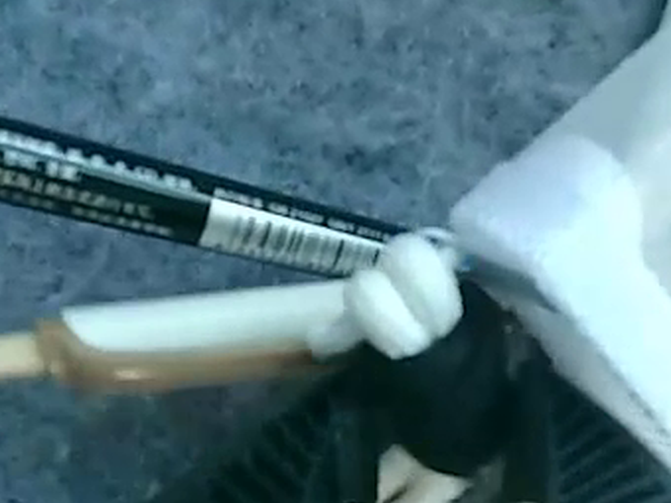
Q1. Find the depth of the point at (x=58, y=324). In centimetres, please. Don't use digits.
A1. twelve centimetres

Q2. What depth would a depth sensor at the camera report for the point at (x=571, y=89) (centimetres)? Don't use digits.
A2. fifteen centimetres

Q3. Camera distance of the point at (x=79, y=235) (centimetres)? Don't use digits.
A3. fifteen centimetres

